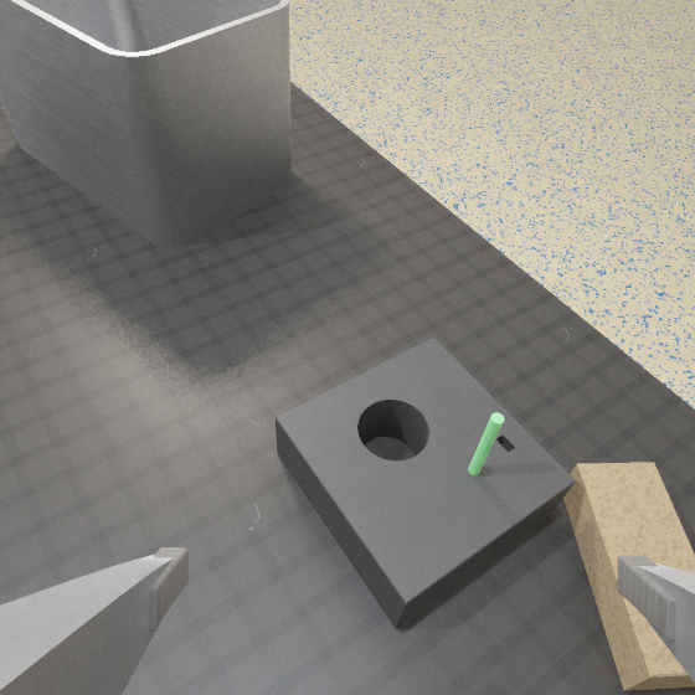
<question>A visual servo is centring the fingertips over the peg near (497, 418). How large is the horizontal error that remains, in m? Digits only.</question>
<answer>0.10</answer>
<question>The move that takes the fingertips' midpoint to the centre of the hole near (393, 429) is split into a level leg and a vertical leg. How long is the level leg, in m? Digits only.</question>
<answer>0.10</answer>
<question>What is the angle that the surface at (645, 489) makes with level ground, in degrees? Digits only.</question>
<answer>0</answer>
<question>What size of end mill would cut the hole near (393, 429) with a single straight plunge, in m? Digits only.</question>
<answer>0.03</answer>
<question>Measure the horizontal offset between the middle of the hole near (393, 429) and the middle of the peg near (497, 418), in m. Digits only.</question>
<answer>0.04</answer>
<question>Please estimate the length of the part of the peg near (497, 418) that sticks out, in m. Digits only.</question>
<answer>0.04</answer>
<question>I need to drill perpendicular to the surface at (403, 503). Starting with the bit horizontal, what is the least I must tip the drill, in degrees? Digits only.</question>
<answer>90</answer>
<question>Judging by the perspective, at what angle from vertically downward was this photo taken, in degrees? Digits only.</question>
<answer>41</answer>
